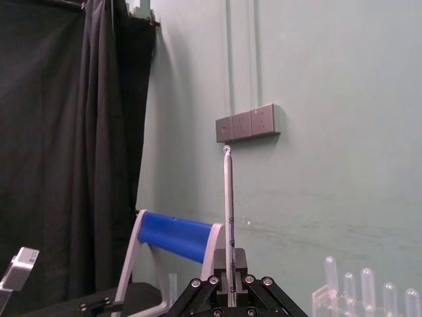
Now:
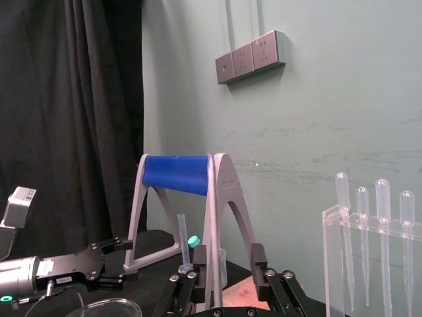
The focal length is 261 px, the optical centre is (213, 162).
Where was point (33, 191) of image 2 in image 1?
[36, 252]
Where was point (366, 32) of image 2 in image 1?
[352, 117]
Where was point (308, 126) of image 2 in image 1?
[299, 192]
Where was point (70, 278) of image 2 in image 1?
out of view
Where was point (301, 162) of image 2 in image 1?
[291, 225]
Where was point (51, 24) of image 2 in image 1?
[66, 72]
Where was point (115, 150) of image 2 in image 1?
[110, 196]
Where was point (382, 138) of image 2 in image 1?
[367, 213]
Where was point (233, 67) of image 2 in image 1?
[231, 130]
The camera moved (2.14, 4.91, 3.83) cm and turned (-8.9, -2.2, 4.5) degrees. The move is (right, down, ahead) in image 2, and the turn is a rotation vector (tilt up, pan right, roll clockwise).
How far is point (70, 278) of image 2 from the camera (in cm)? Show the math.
In image 1: out of view, so can't triangulate
Depth by eye: about 39.6 cm
